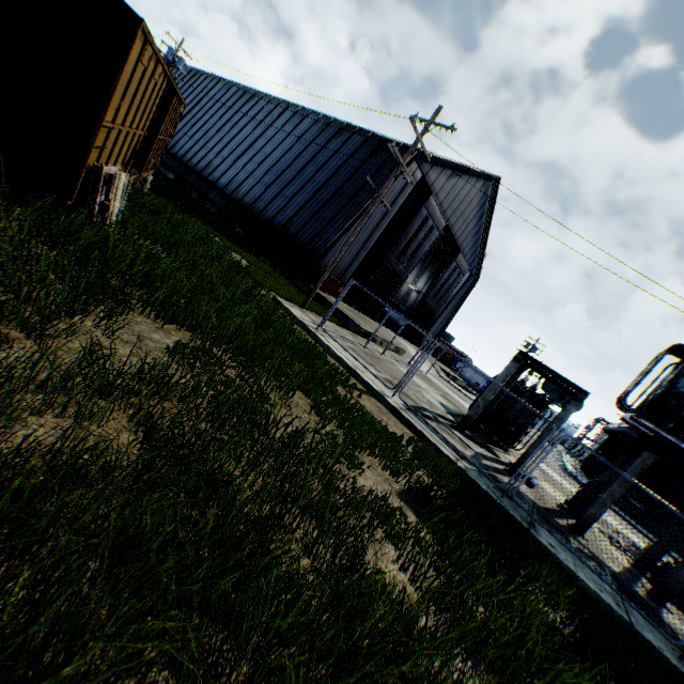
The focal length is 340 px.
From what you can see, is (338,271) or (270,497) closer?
(270,497)

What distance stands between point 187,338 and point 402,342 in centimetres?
2570

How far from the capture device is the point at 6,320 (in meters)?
3.30

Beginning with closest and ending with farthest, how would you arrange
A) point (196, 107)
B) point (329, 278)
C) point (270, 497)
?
point (270, 497)
point (329, 278)
point (196, 107)

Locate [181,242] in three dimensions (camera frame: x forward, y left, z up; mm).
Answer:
(9961, 4685, 2910)

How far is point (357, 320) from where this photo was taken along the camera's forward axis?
2044 cm

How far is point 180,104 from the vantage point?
13.8 metres

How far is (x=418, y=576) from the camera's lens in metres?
3.60

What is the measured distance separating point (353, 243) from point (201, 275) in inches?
656

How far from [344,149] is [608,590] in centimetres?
2647

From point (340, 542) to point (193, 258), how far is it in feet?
26.2

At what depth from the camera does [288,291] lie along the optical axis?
1612 centimetres

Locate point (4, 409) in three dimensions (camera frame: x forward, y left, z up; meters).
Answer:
(2.30, 2.27, -0.46)

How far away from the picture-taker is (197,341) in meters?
5.57

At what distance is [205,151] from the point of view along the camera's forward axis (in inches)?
1249

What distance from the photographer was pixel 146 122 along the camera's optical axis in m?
9.16

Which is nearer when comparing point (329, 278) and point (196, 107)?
point (329, 278)

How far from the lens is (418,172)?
23.7 metres

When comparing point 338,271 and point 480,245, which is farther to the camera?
point 480,245

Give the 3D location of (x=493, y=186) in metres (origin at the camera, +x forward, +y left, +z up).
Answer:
(31.23, -13.81, 14.20)

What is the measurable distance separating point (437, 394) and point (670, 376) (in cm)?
939

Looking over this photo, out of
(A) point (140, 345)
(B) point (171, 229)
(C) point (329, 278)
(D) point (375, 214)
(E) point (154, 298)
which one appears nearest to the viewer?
(A) point (140, 345)

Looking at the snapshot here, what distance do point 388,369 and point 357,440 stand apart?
9.20 m
